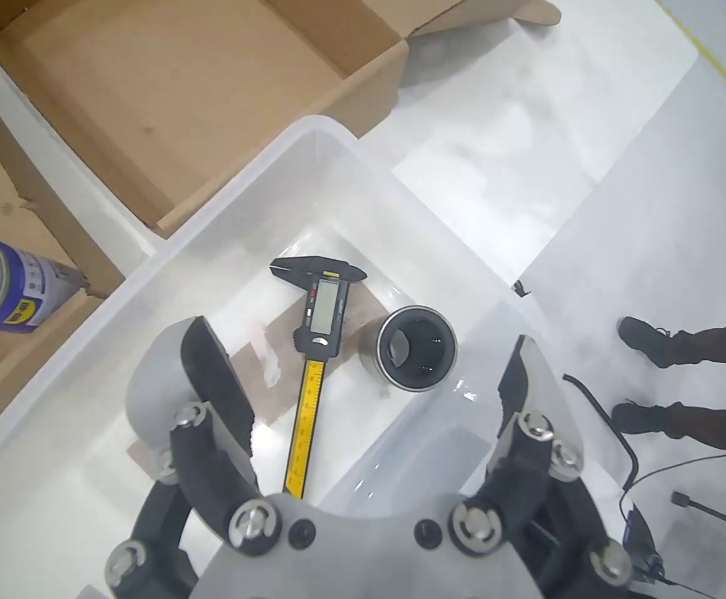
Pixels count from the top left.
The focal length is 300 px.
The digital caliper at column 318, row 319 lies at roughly 22.2 centimeters from the camera.
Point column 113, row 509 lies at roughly 19.5 centimeters from the camera.
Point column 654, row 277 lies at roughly 109.6 centimeters from the camera.
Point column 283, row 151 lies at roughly 15.8 centimeters from the camera.
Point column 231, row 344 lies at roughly 22.7 centimeters from the camera.
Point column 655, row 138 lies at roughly 122.2 centimeters from the camera.
